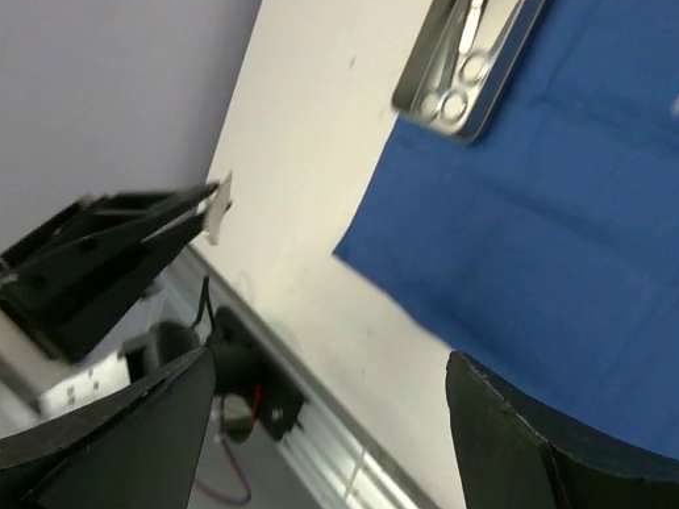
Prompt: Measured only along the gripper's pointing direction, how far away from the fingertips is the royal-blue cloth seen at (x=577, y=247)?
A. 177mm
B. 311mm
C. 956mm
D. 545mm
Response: A

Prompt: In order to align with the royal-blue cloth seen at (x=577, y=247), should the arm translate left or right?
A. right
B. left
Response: A

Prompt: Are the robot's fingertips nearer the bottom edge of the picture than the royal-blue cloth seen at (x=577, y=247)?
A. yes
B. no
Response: A

